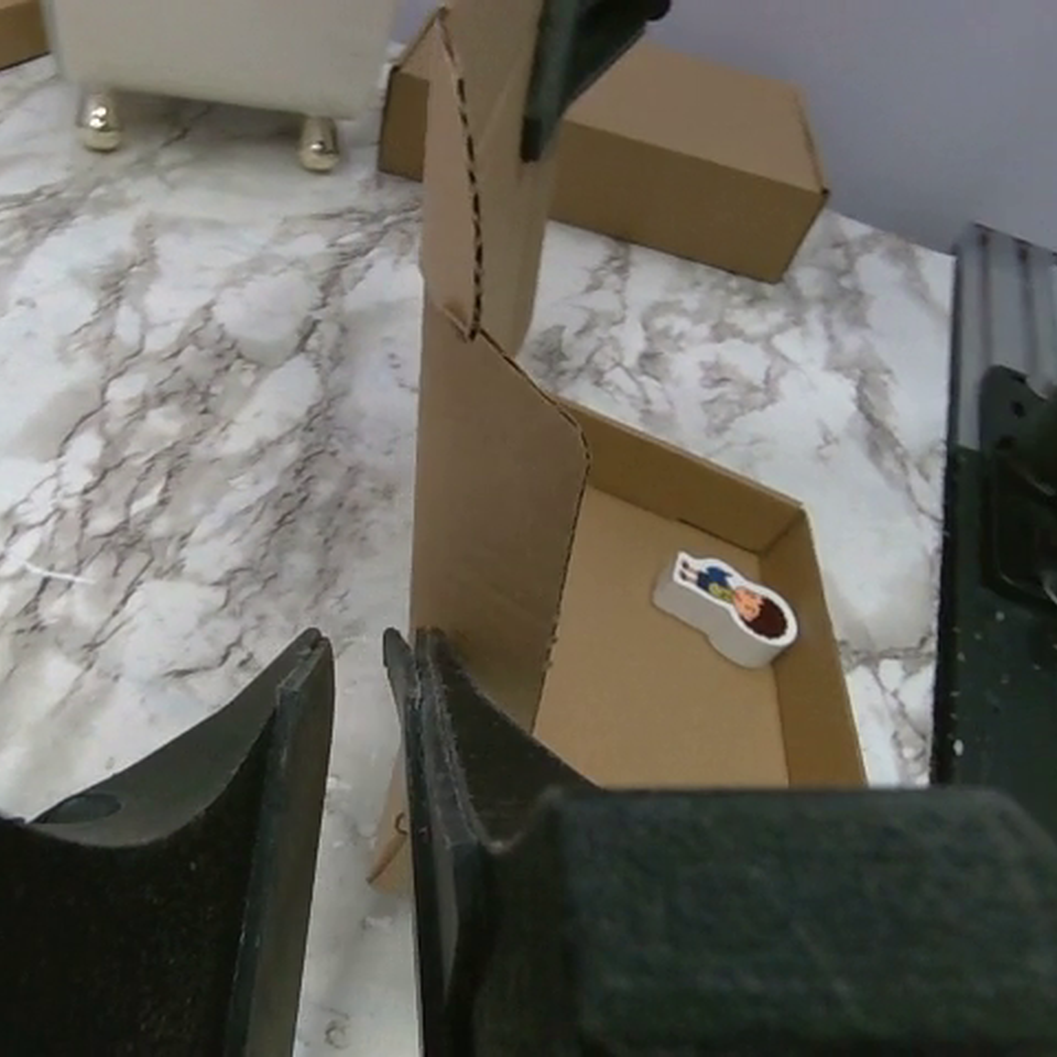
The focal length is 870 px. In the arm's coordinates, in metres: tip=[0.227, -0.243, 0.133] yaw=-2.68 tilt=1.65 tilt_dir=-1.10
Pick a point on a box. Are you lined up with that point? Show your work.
Box: pixel (688, 155)
Spot straight below the gripper: (305, 917)
Offset right in the picture ≈ 0.183 m
Offset up in the picture ≈ 0.407 m
Picture right, in the arm's axes = (cos(yaw), sin(yaw)) = (cos(-2.68), sin(-2.68)) = (-0.895, -0.445)
Picture up, in the arm's axes = (-sin(yaw), cos(yaw)) = (0.445, -0.895)
Move = offset right × picture right + offset up × picture up = 0.183 × (-0.895, -0.445) + 0.407 × (0.445, -0.895) = (0.017, -0.446) m
Target = tip + move = (0.227, -0.243) + (0.017, -0.446) = (0.244, -0.689) m
Distance to move = √(0.017² + (-0.446)²) = 0.446 m
Lined up (within 0.02 m)? 0.446 ≥ 0.02, so no
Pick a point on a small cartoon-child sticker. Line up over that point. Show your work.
Small cartoon-child sticker: pixel (741, 615)
Spot straight below the gripper: (305, 917)
Offset right in the picture ≈ 0.149 m
Offset up in the picture ≈ 0.107 m
Picture right, in the arm's axes = (cos(yaw), sin(yaw)) = (cos(-2.68), sin(-2.68)) = (-0.895, -0.445)
Picture up, in the arm's axes = (-sin(yaw), cos(yaw)) = (0.445, -0.895)
Move = offset right × picture right + offset up × picture up = 0.149 × (-0.895, -0.445) + 0.107 × (0.445, -0.895) = (-0.086, -0.162) m
Target = tip + move = (0.227, -0.243) + (-0.086, -0.162) = (0.141, -0.405) m
Distance to move = √((-0.086)² + (-0.162)²) = 0.183 m
Lined up to begin with (within 0.02 m)? 0.183 ≥ 0.02, so no
